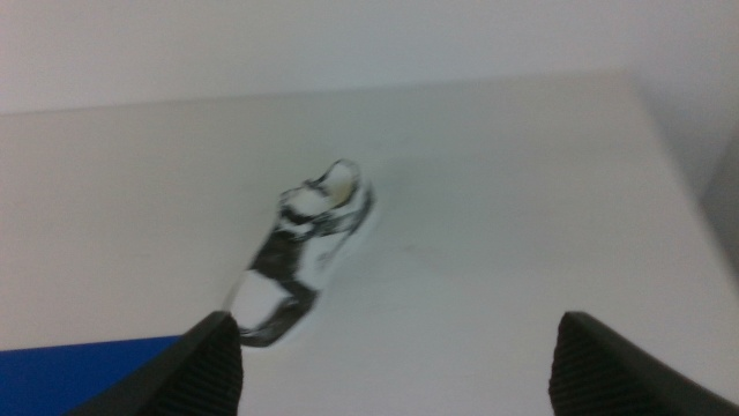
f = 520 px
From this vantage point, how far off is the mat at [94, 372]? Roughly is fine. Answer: Somewhere near 389 millimetres.
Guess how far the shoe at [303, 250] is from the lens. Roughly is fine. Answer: The shoe at [303, 250] sits about 371 millimetres away.
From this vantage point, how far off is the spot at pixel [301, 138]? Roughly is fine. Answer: It's roughly 537 millimetres from the lens.
